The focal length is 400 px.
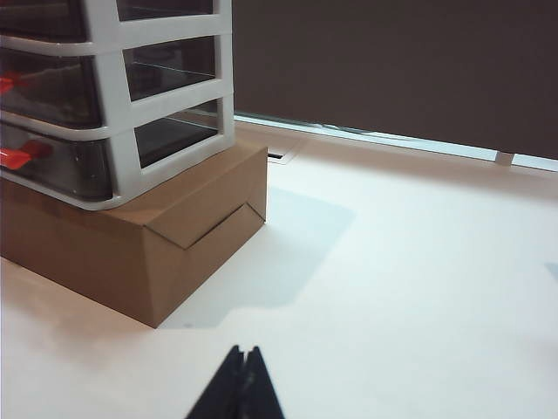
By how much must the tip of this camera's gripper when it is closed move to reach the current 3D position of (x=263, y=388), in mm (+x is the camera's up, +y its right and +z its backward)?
(0, 5, 14)

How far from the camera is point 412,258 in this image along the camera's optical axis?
39.5cm

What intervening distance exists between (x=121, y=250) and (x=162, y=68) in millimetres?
139

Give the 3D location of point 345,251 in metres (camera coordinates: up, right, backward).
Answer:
(-0.044, 0.062, -0.399)

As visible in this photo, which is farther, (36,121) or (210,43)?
(210,43)

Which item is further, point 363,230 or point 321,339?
point 363,230

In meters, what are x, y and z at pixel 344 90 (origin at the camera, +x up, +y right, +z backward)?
(0.187, 0.097, -0.632)

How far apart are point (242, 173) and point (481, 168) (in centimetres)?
41.4

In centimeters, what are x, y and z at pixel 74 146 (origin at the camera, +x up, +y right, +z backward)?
(3.9, -13.3, -25.4)

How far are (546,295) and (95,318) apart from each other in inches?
15.08

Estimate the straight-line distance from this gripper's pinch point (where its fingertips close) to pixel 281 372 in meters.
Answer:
0.19

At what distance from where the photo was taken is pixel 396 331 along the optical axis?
1.020ft

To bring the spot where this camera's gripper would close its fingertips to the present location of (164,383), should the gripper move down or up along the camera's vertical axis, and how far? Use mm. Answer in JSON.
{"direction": "down", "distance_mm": 78}

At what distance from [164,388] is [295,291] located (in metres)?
0.13

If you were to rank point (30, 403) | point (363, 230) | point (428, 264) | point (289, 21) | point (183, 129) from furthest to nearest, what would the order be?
point (289, 21), point (363, 230), point (428, 264), point (183, 129), point (30, 403)

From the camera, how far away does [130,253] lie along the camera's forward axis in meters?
0.28

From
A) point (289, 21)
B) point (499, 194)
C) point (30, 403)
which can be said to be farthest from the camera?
point (289, 21)

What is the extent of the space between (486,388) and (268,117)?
1.842ft

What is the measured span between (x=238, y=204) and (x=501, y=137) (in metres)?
0.43

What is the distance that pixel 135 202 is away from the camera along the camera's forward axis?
0.937ft

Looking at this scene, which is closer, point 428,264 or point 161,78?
point 161,78

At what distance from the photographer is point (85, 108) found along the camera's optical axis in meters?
0.25

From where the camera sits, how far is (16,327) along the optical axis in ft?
0.97

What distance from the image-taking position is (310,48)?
0.62 m

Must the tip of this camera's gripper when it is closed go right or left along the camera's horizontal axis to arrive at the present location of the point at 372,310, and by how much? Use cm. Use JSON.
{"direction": "right", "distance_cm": 8.3}

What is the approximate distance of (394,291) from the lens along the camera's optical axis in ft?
1.16

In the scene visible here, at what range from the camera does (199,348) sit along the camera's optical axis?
288mm
